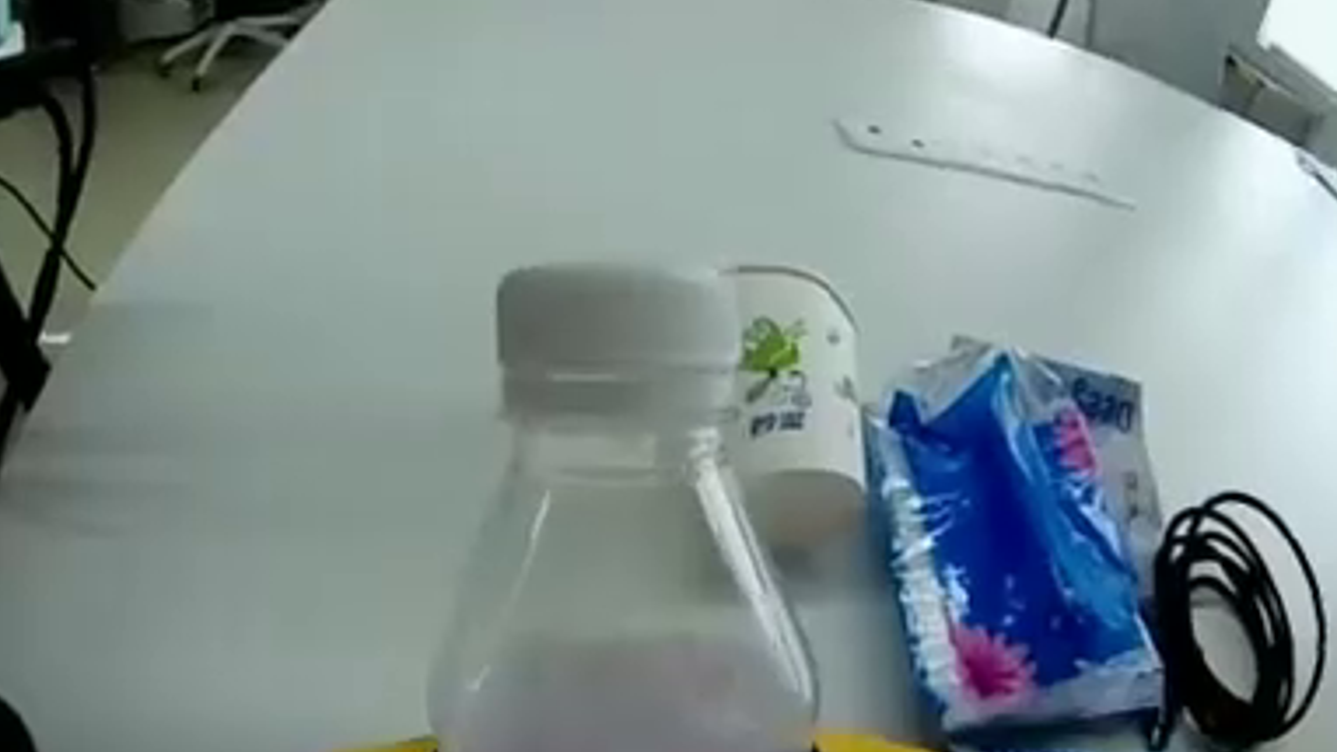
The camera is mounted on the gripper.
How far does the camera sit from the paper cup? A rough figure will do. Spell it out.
twenty-one centimetres
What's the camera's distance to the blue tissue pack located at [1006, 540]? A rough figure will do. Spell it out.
twenty-two centimetres
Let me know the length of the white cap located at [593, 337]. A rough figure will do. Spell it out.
three centimetres
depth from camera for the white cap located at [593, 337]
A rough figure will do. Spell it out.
nine centimetres
